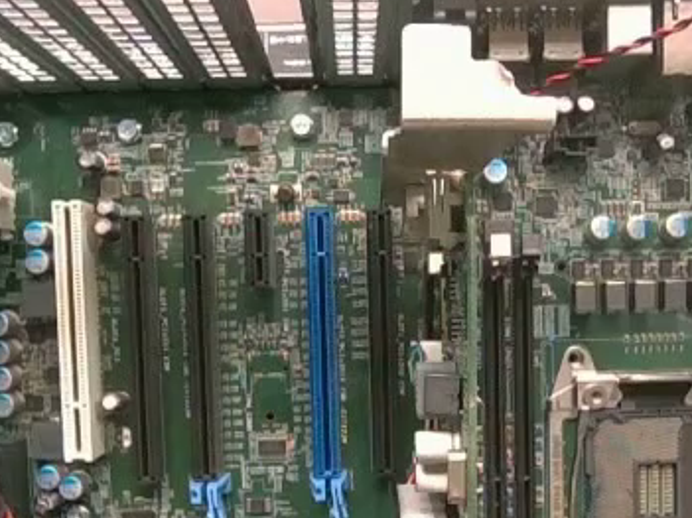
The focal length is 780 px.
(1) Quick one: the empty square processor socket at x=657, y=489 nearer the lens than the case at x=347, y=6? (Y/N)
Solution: N
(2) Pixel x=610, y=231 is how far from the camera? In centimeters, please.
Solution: ~26.2 centimeters
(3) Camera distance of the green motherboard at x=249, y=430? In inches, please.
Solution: ~10.4 inches
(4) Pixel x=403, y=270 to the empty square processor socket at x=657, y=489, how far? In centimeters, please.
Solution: ~11.8 centimeters
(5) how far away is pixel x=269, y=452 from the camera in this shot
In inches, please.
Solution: ~10.4 inches
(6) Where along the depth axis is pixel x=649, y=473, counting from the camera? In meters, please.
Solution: ~0.261 meters
